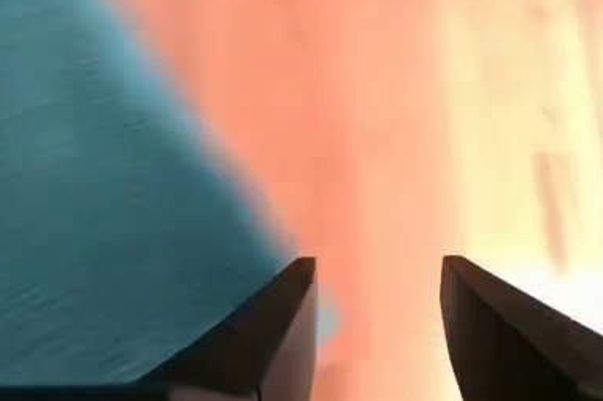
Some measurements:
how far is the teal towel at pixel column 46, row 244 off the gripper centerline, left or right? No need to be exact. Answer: Left: 7 cm.
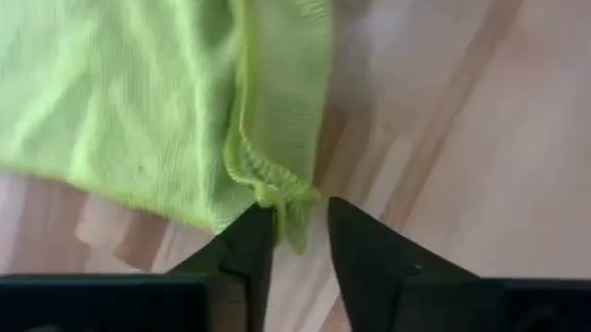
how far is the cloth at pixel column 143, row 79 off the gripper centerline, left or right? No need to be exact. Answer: Left: 7 cm.
